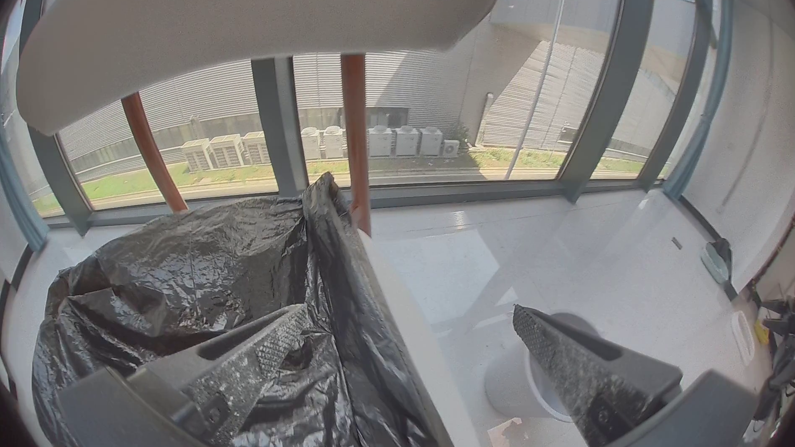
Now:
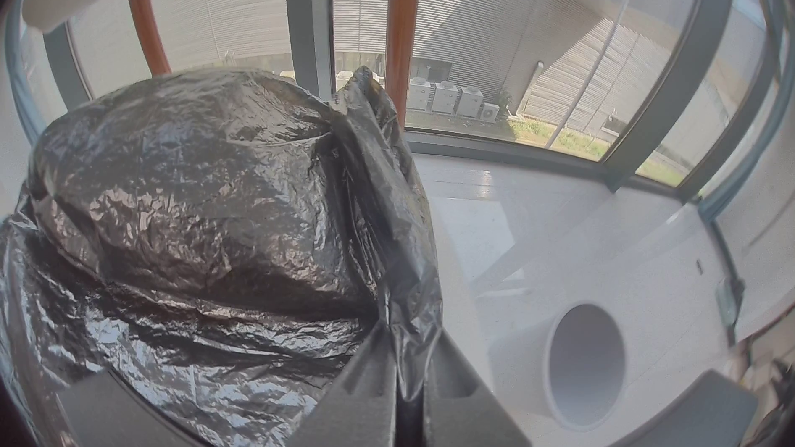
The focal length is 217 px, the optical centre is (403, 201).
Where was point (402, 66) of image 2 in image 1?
[357, 146]
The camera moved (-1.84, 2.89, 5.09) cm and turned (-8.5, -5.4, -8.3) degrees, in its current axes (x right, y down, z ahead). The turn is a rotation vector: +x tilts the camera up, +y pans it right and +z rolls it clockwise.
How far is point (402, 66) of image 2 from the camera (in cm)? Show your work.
In image 1: (357, 146)
Lens distortion: too large to triangulate
Depth by eye ~ 20.5 cm
